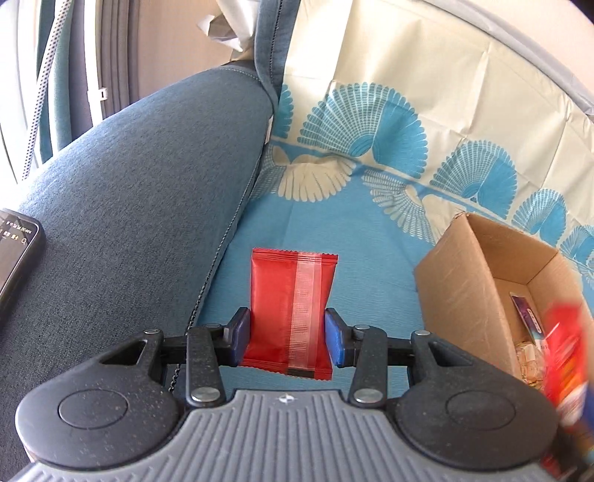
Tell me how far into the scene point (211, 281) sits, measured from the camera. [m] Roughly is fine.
0.32 m
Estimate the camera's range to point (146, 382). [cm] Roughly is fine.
6 cm
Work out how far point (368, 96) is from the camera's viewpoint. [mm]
438 mm
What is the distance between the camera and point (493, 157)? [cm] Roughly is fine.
47 cm
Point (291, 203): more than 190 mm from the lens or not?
yes
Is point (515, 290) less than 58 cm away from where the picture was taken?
yes
